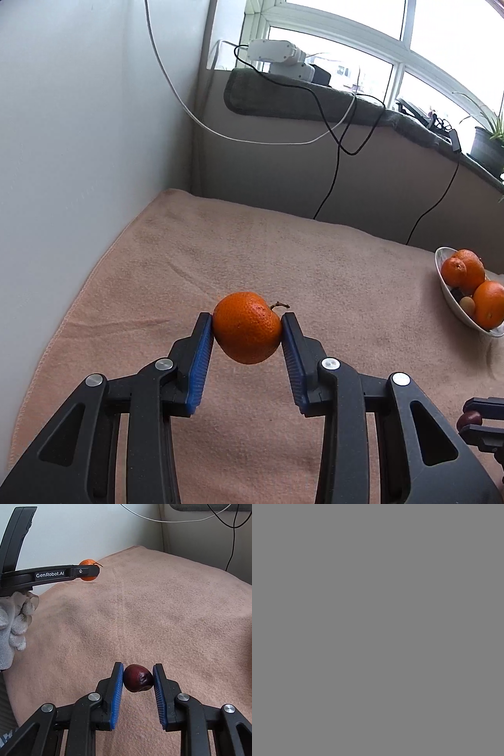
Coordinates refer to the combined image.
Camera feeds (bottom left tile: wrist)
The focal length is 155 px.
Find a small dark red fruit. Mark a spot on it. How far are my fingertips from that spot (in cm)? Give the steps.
Where the fingertips would meet: pixel (137, 671), depth ≈ 12.9 cm
Small dark red fruit: pixel (137, 678), depth ≈ 10.9 cm
Forward = object depth − fingertip depth = 10.9 − 12.9 = -2.0 cm
Right of the fingertips ≈ 0.0 cm
Down from the fingertips ≈ -0.1 cm
Distance = √(forward² + right² + down²) = √((-2.0)² + 0.0² + (-0.1)²) = 2.0 cm
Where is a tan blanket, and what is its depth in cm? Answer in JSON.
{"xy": [173, 610], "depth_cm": 22.7}
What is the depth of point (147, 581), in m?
0.289
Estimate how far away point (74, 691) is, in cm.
16.0
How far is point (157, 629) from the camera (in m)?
0.207
